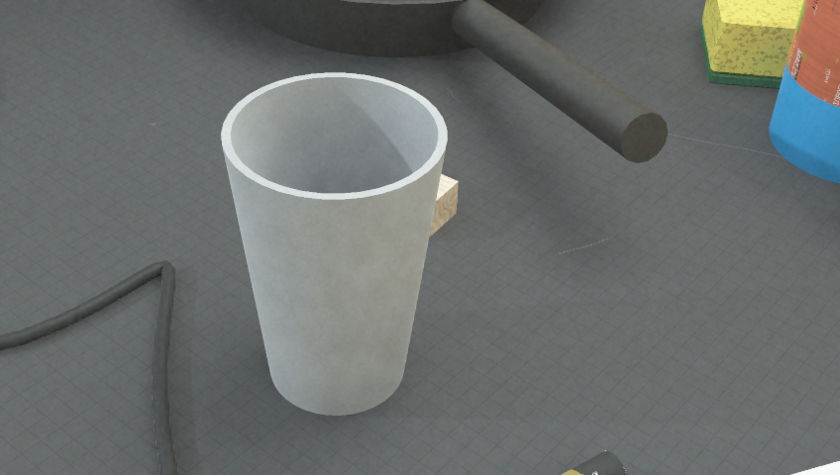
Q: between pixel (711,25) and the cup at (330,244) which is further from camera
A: Pixel (711,25)
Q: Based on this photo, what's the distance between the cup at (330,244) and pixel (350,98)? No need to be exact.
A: Around 7cm
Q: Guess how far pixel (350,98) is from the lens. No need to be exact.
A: Around 42cm
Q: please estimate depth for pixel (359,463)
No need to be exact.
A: Around 42cm
